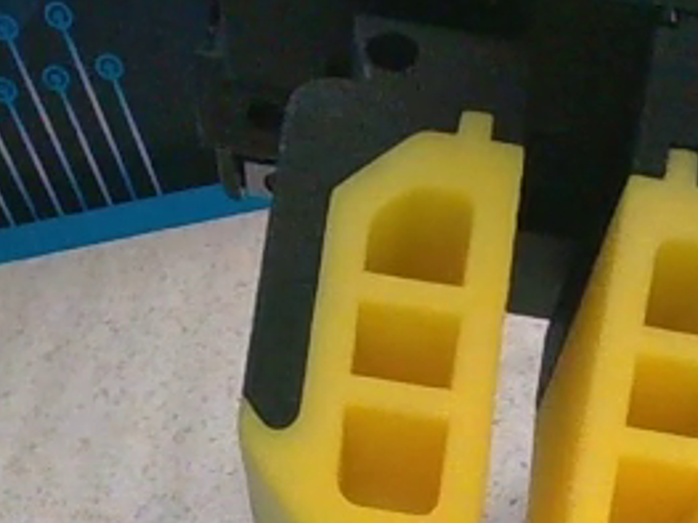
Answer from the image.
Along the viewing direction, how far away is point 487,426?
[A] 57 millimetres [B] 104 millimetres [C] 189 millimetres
[B]
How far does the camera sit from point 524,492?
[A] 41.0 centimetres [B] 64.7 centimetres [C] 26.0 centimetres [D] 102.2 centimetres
[A]
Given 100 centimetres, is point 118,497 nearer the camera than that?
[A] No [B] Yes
[B]
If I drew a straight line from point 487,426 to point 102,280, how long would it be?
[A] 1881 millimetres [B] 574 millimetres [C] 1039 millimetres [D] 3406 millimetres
[B]
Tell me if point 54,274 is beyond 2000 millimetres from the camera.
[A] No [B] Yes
[A]
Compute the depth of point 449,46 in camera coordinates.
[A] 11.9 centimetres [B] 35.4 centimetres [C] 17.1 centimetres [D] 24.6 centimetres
[A]
